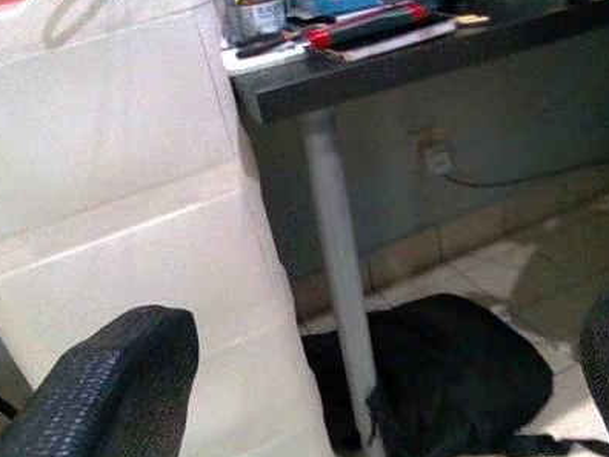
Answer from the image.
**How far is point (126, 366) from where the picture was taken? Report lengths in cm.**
7.7

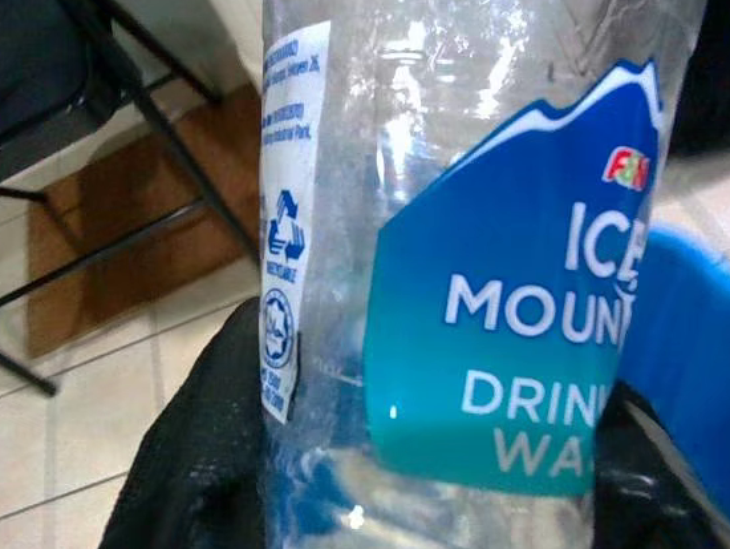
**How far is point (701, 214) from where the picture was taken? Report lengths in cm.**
73.9

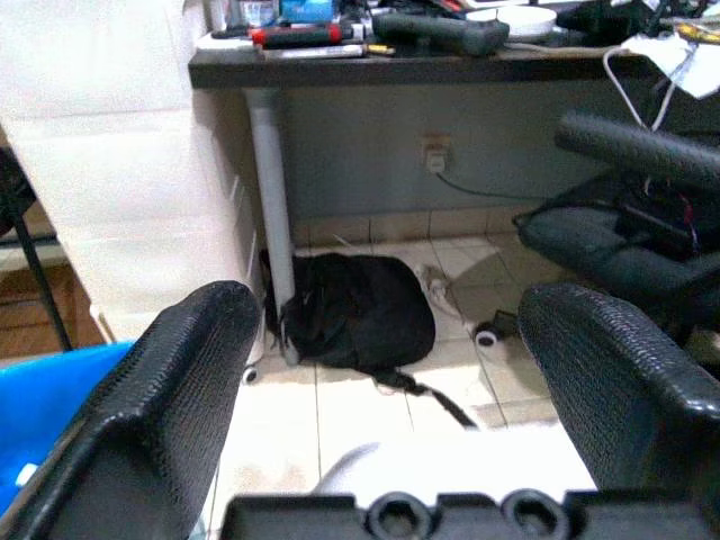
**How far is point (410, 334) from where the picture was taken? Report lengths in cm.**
105.0

